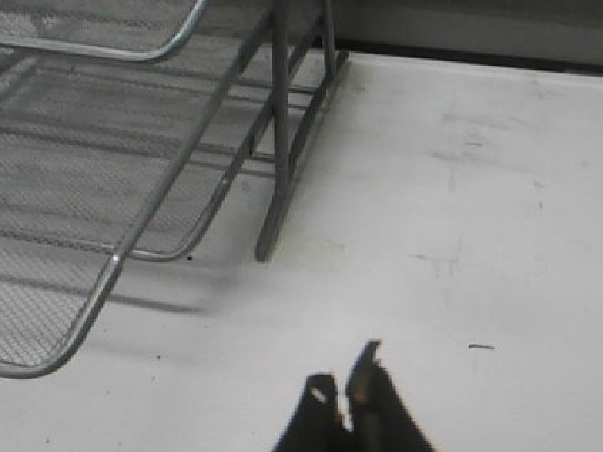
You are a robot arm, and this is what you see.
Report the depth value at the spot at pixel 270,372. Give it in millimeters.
407 millimeters
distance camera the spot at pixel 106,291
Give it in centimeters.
32.8 centimeters
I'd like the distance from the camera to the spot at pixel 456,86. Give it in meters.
0.639 meters
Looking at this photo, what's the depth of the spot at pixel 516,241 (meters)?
0.485 meters
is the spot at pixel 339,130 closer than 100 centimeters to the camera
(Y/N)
Y
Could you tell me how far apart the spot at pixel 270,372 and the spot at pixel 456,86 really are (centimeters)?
35.3 centimeters
